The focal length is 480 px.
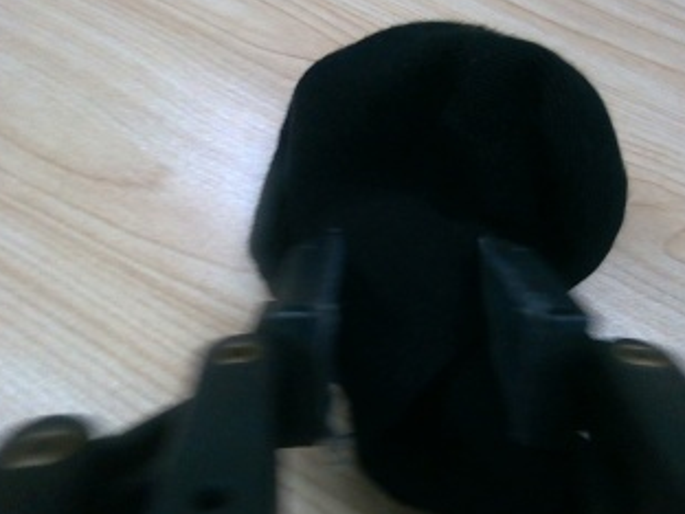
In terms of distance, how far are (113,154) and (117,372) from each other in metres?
0.06

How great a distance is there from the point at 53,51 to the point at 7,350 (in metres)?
0.09

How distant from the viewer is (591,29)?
0.485 ft

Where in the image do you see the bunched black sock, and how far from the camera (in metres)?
[446, 135], 0.103 metres

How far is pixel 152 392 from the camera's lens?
0.11 meters

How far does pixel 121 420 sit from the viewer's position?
108 mm

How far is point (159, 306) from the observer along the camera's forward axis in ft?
0.39

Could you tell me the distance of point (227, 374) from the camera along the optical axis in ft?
0.22

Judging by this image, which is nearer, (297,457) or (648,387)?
(648,387)

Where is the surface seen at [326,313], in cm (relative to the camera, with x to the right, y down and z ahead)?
(-0.2, 0.9, 7.5)

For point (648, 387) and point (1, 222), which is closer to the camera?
point (648, 387)

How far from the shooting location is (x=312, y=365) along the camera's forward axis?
0.07 metres

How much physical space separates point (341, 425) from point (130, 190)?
0.09m

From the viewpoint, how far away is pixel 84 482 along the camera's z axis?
5.5cm

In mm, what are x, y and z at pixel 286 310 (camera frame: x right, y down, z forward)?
(-9, 8, 75)

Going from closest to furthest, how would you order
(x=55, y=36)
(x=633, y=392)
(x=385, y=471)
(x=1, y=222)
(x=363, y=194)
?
(x=633, y=392), (x=385, y=471), (x=363, y=194), (x=1, y=222), (x=55, y=36)

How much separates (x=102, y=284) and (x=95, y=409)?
30 millimetres

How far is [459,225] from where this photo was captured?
0.334ft
